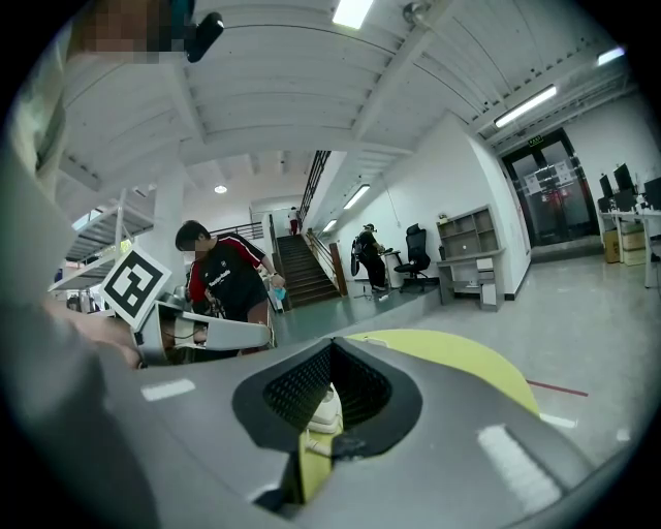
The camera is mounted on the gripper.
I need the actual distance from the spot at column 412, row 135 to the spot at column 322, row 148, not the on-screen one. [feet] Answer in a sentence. Taking depth into account, the spot at column 412, row 135 and the spot at column 322, row 148 are 5.3ft apart.
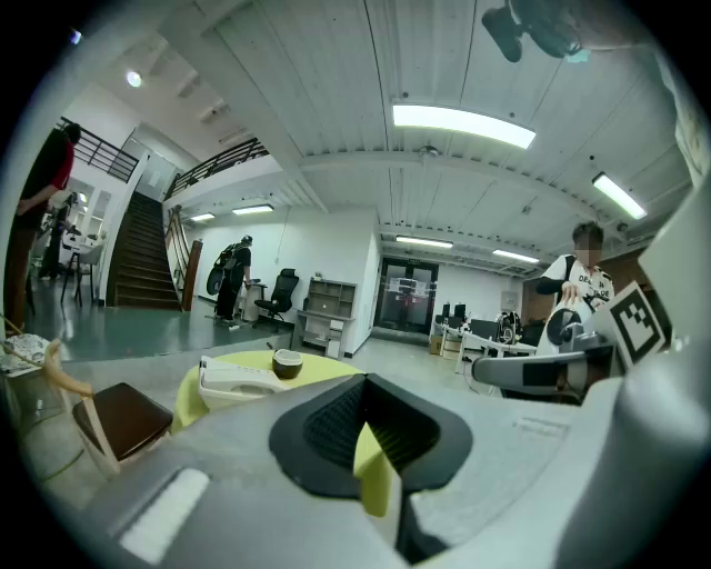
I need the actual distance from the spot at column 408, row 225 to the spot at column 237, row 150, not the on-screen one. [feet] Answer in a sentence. Taking depth into account, the spot at column 408, row 225 and the spot at column 237, row 150 are 13.8ft apart.
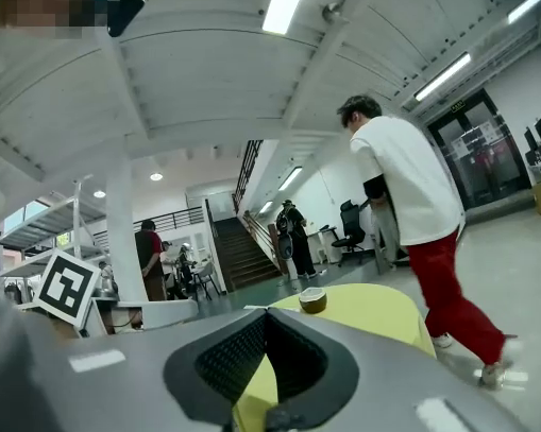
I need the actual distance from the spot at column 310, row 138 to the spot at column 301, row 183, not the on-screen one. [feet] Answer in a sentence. Taking depth into account, the spot at column 310, row 138 and the spot at column 301, row 183 are 4.8ft apart.
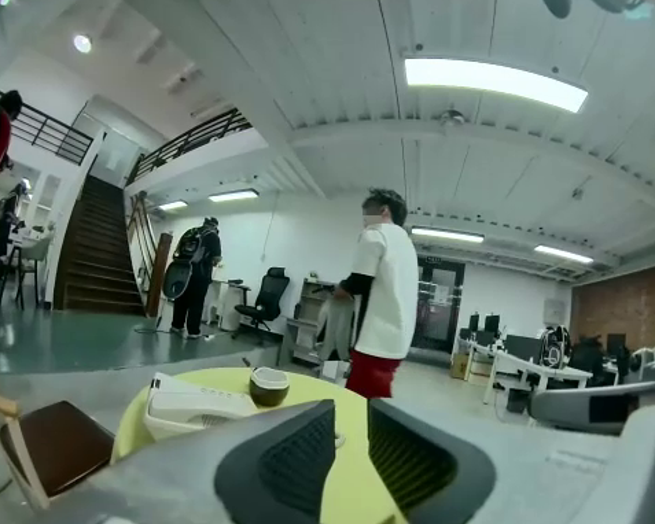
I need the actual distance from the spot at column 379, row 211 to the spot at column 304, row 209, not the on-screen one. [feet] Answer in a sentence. Taking depth into account, the spot at column 379, row 211 and the spot at column 304, row 209 are 8.3ft apart.
